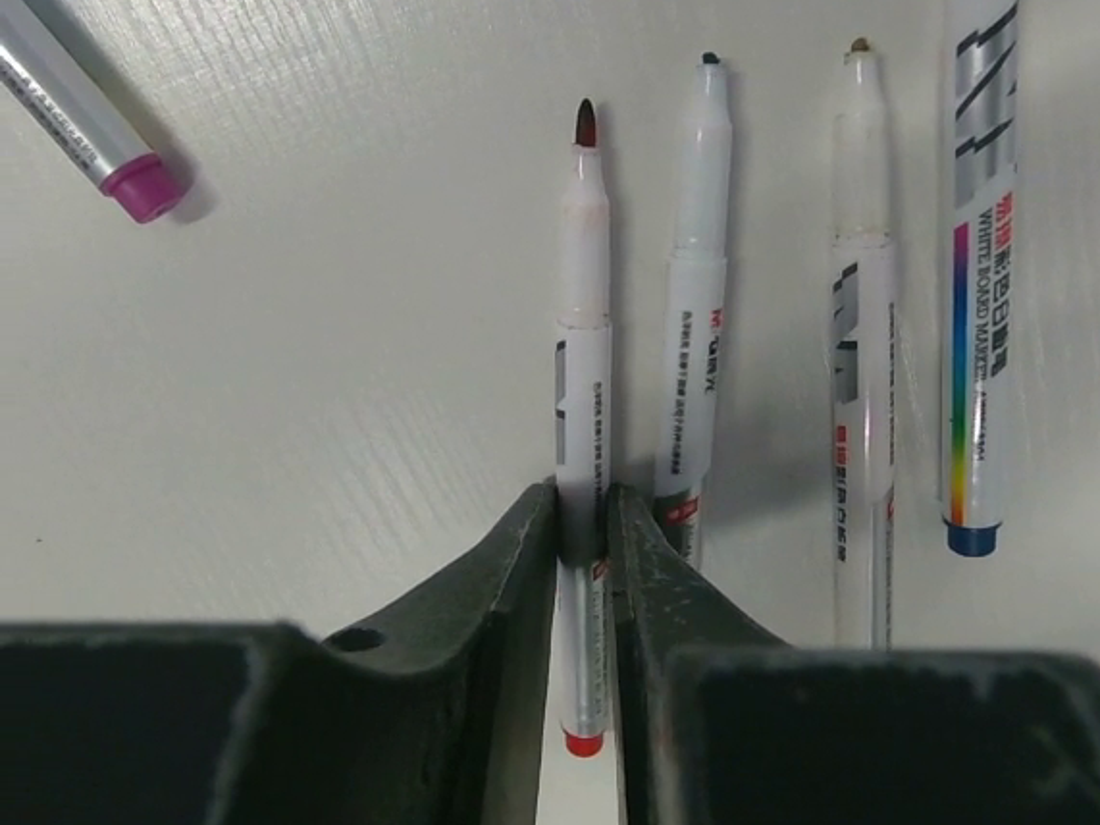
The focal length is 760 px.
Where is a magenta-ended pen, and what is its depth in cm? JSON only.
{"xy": [41, 74], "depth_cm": 11.5}
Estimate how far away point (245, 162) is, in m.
0.13
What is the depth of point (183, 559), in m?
0.16
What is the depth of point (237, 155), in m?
0.13
